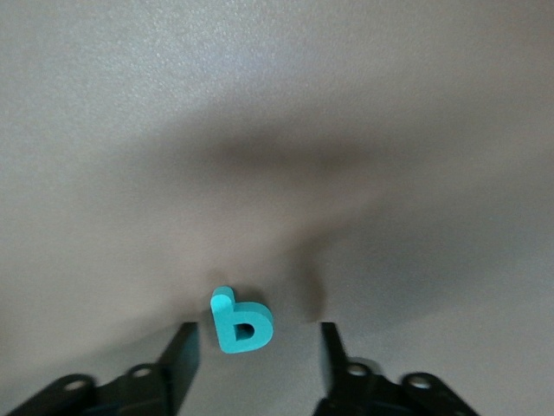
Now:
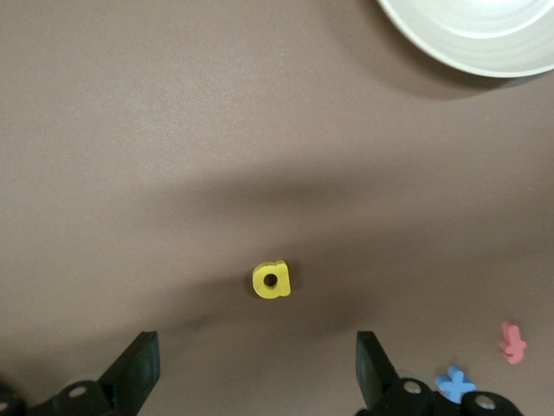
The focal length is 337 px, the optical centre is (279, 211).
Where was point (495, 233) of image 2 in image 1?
out of view
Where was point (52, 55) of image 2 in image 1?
out of view
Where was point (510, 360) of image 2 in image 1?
out of view
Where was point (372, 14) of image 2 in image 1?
out of view
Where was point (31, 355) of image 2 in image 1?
out of view
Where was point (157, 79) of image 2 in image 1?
out of view
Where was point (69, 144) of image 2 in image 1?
out of view
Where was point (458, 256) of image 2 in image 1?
out of view
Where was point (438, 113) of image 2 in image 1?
out of view
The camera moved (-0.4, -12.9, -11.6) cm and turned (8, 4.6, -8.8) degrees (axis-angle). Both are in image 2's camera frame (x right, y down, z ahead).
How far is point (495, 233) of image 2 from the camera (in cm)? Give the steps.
In image 1: out of view, so can't triangulate
Depth ≈ 24.9 cm
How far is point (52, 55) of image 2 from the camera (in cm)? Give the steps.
In image 1: out of view, so can't triangulate
Depth ≈ 19.7 cm
